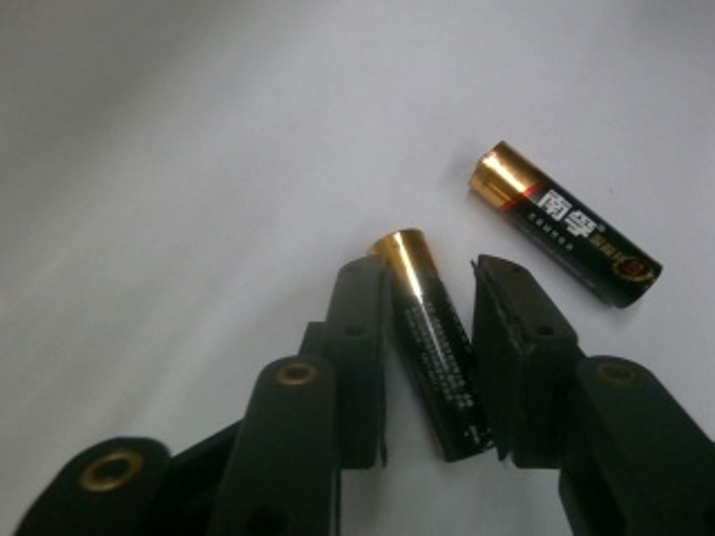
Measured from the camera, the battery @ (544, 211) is 116 millimeters away.
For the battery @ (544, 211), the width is 14 millimeters.
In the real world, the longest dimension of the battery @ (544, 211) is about 49 millimeters.
